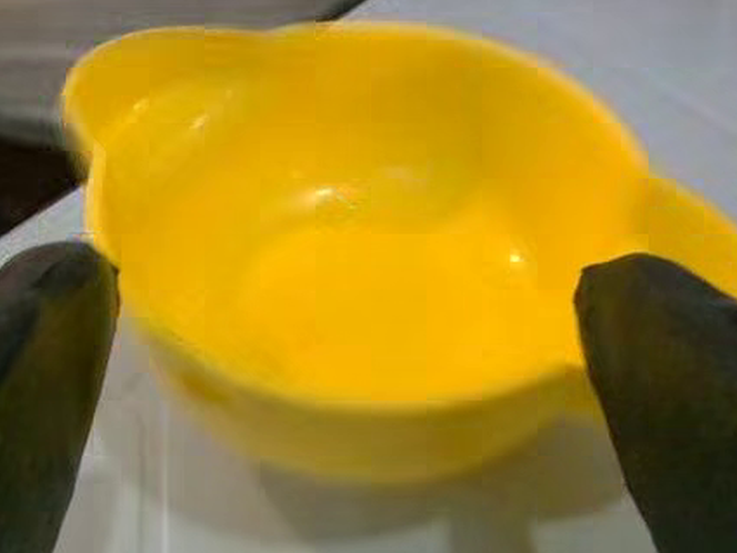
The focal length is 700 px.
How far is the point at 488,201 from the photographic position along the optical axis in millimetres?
192

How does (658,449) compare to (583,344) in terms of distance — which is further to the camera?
(583,344)

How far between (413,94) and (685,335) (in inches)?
5.17

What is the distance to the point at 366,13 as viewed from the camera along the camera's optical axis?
41.9cm

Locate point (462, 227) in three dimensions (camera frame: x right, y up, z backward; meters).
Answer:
(0.025, 0.013, -0.193)

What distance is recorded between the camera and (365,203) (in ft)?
0.65

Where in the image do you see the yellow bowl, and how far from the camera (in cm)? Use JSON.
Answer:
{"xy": [403, 245], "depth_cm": 19.3}

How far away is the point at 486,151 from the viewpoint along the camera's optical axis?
19.3 centimetres

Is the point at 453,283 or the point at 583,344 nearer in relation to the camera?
the point at 583,344

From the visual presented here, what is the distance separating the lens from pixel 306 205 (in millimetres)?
196

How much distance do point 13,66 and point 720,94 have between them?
1.149ft

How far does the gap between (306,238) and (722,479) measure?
134 millimetres

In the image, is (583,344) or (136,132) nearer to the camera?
(583,344)

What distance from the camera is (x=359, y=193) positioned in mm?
198

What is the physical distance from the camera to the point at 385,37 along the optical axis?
18.7cm

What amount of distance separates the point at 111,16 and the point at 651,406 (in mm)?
436

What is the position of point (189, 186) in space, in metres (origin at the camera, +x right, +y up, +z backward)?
(-0.046, 0.023, -0.177)

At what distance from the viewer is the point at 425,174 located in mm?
197
